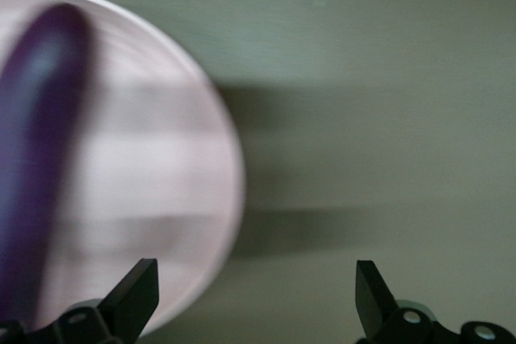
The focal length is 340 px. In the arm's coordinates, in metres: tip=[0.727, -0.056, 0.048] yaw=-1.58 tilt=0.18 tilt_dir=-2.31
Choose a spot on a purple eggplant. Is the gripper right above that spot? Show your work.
Purple eggplant: pixel (36, 146)
Going straight down, the gripper lands at: (252, 217)
Error right in the image ≈ -0.110 m
Error up in the image ≈ 0.058 m
Image right, in the arm's axes = (cos(yaw), sin(yaw)) = (cos(-1.58), sin(-1.58)) = (-0.009, -1.000)
Image up, in the arm's axes = (-sin(yaw), cos(yaw)) = (1.000, -0.009)
Move = error right × image right + error up × image up = -0.110 × (-0.009, -1.000) + 0.058 × (1.000, -0.009) = (0.059, 0.109) m
New position = tip + move = (0.727, -0.056) + (0.059, 0.109) = (0.786, 0.053) m
Length of the move = √(0.059² + 0.109²) = 0.124 m
Lined up (within 0.02 m)? 0.124 ≥ 0.02, so no
